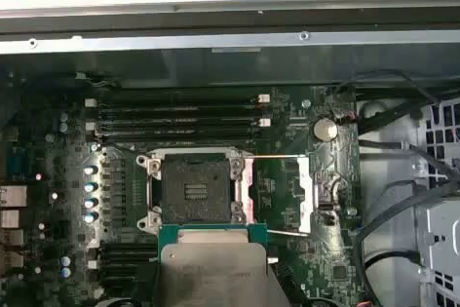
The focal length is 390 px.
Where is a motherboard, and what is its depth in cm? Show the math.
Location: (112, 164)
Endpoints: (28, 202), (359, 195)
Size in the image = sqrt((359 - 28)^2 + (202 - 195)^2) = 331 px
Actual size: about 28.2 cm
Distance from the camera = focal length * actual size / size in the image = 390 * 28.2 / 331 = 33.2 cm
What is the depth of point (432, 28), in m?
0.19
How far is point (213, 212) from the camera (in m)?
0.33
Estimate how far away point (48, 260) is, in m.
0.33
